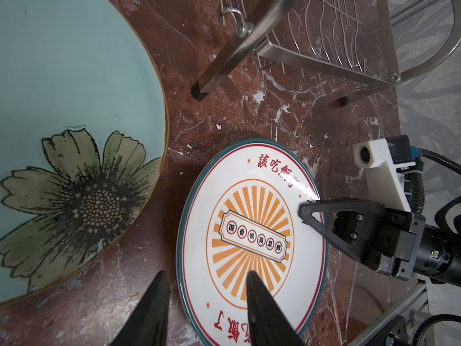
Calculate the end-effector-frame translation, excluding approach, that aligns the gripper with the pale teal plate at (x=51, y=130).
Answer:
Left: 4.0 inches / up: 2.1 inches
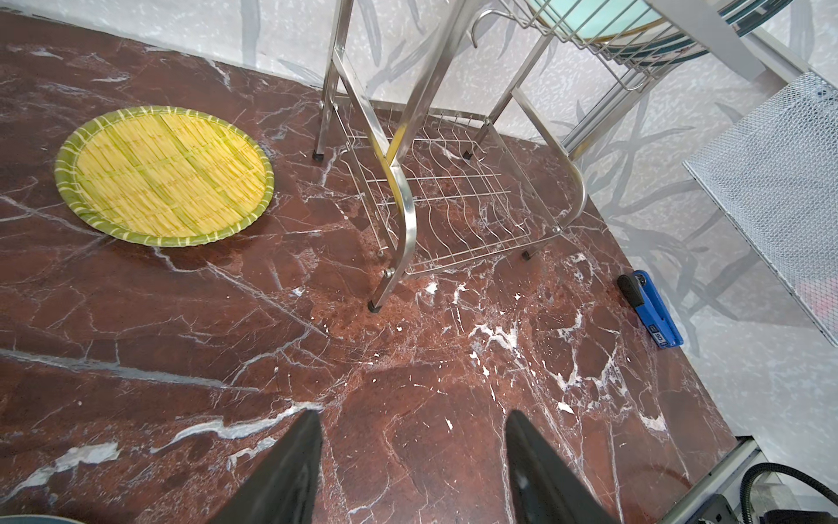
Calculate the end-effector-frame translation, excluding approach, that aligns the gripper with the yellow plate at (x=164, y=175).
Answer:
Left: 10.8 inches / up: 0.9 inches
